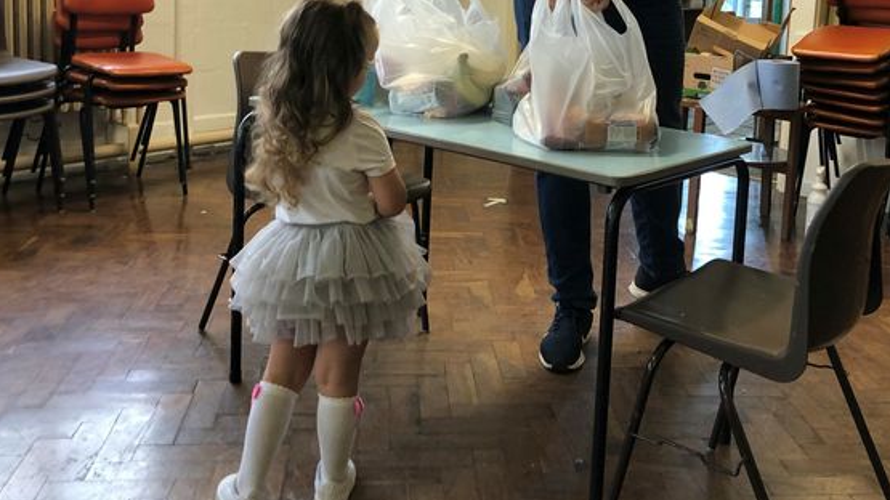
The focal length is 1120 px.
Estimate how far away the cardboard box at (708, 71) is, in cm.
449.2
